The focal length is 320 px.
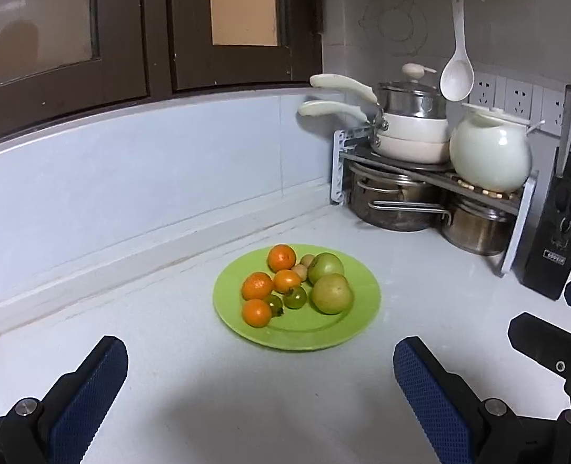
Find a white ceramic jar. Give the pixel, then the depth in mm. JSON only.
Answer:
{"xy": [489, 150], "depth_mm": 423}

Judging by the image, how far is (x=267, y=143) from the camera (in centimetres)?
57.7

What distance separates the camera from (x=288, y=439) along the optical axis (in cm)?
25.4

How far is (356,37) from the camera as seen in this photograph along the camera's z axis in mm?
604

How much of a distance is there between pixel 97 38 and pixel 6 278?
38.8cm

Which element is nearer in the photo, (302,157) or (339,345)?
(339,345)

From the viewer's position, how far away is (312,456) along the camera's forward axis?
0.236 metres

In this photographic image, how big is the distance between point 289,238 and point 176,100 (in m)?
0.311

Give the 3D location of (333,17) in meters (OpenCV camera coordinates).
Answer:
(0.116, -0.476, 0.601)

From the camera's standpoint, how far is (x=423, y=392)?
0.085 m

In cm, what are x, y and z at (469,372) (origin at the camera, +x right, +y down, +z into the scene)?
(21.9, 15.9, 30.9)

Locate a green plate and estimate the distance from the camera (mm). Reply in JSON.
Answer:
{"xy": [307, 332], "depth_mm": 371}

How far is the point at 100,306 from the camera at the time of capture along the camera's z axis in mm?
408

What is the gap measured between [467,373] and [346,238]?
0.340 m

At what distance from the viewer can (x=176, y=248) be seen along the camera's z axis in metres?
0.507

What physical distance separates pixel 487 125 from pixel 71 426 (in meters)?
0.559

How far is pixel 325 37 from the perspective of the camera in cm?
64.0

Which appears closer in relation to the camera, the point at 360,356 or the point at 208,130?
the point at 360,356

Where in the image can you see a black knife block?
[562,232]

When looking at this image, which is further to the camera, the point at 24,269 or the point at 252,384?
the point at 24,269
